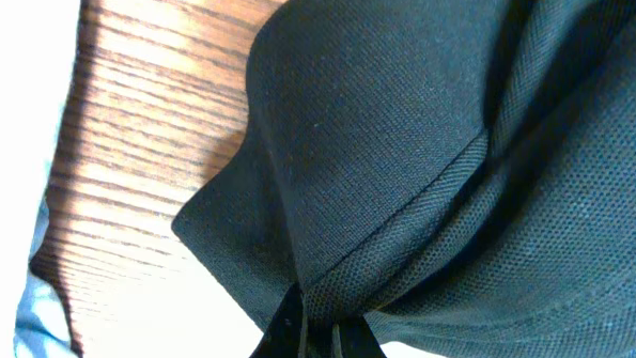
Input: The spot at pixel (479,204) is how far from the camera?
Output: 3.7 inches
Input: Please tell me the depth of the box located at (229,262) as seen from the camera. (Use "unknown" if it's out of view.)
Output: unknown
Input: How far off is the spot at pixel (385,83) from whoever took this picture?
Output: 3.7 inches
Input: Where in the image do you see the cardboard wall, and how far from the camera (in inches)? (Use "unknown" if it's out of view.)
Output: unknown
